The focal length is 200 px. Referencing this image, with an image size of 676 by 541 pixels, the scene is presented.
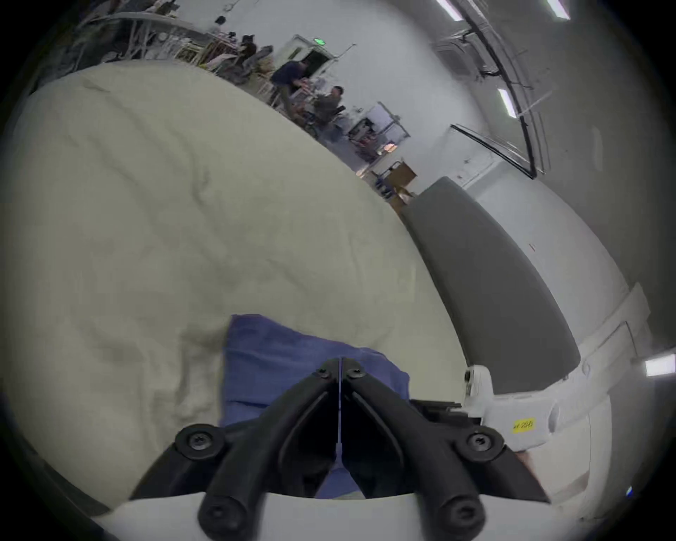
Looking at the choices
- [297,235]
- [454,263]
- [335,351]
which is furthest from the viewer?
[454,263]

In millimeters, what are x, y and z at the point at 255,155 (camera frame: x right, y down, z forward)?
(-206, -288, 420)

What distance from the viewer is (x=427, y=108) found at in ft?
16.289

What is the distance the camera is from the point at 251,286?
232 mm

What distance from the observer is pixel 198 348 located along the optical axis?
0.147m

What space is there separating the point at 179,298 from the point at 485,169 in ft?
29.067

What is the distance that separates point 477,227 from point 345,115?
6012 millimetres

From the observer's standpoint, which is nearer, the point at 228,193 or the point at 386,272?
the point at 228,193

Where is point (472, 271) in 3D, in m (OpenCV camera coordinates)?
(0.687, 0.000, 0.879)

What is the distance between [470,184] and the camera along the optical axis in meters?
6.043

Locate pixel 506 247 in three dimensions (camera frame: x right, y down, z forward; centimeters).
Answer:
(83.8, -12.0, 76.9)

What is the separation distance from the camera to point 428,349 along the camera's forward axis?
19.63 inches

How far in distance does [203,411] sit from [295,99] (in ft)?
14.722

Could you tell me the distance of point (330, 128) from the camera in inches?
185.80

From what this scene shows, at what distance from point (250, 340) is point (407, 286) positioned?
1.863 feet

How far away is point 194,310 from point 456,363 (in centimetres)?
79.6

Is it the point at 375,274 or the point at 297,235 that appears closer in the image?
the point at 297,235

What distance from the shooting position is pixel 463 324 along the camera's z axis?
0.814m

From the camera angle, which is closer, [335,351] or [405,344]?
[335,351]

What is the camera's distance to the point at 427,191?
1342 millimetres

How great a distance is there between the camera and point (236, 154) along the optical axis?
36.3cm

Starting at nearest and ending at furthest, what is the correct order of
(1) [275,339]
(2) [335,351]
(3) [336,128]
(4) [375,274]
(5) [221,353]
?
(5) [221,353]
(1) [275,339]
(2) [335,351]
(4) [375,274]
(3) [336,128]

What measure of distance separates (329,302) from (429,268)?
0.948 meters
